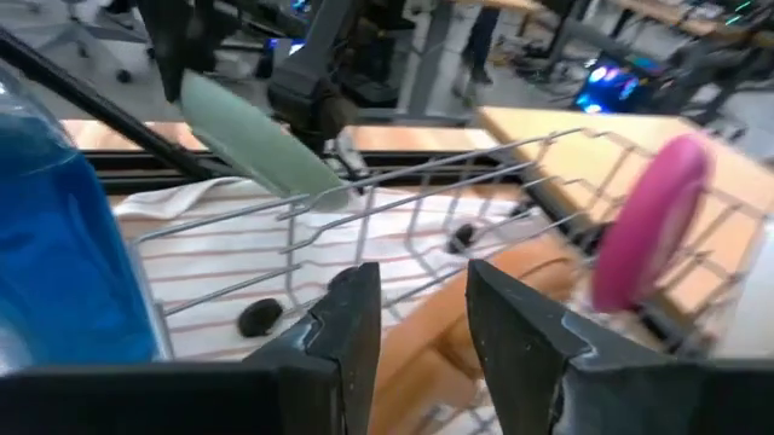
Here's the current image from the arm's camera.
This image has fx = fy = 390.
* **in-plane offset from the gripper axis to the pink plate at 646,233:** Right by 0.204 m, down by 0.072 m
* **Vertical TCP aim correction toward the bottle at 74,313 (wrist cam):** Down
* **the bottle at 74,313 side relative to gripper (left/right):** Left
